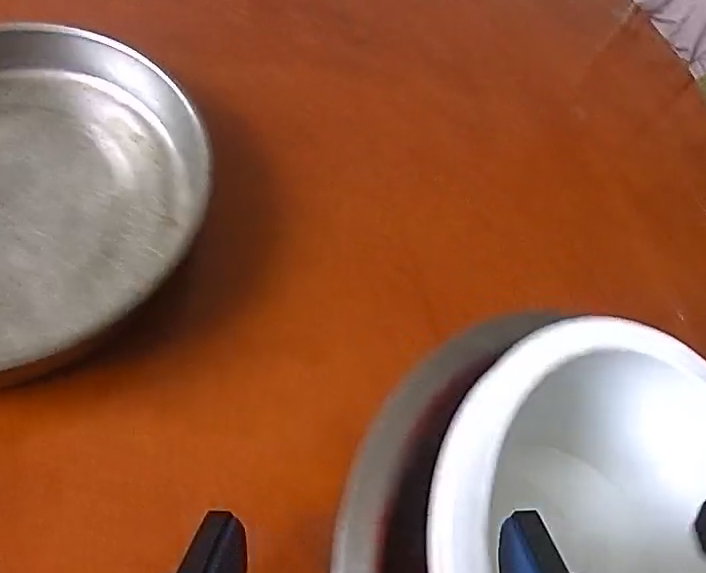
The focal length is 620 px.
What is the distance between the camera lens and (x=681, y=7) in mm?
1037

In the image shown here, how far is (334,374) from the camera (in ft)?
0.58

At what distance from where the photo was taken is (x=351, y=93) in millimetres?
252

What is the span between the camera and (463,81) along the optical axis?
0.29m

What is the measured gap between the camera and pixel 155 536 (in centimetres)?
13.5

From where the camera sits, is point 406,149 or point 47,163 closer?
point 47,163

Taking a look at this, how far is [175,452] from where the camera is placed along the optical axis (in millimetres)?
149

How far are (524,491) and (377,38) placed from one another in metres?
0.23

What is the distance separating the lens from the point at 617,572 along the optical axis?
13.2cm

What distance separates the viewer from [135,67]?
0.19 metres

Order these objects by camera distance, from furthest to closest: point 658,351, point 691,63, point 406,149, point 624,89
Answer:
point 691,63, point 624,89, point 406,149, point 658,351

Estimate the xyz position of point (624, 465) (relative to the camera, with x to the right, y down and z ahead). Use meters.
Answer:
(0.070, 0.045, 0.143)

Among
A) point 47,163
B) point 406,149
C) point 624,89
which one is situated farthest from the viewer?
point 624,89

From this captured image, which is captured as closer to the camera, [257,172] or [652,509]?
[652,509]

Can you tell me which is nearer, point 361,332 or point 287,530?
point 287,530

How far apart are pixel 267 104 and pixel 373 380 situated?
11.8 cm

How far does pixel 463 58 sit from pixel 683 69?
26.4 cm

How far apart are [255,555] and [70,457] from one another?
2.09 inches

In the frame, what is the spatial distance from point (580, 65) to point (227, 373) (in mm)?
306

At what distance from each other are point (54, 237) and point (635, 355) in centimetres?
16.3

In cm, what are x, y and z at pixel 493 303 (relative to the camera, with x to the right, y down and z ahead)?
(5.0, 0.6, 21.4)

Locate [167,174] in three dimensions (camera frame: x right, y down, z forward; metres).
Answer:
(-0.059, -0.037, 0.190)

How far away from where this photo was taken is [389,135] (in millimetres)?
244
